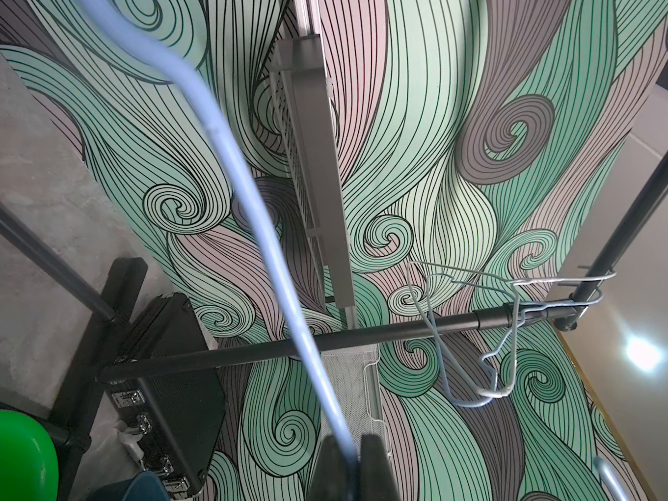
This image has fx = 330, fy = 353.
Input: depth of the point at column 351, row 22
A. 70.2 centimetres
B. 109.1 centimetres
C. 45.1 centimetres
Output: C
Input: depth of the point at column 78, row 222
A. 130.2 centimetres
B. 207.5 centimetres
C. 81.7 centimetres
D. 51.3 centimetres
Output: D
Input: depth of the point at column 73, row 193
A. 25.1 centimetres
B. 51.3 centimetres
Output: B
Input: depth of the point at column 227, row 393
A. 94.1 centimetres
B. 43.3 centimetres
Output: A
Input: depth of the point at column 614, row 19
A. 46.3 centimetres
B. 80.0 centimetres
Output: A
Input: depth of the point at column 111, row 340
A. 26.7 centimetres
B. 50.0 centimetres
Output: B
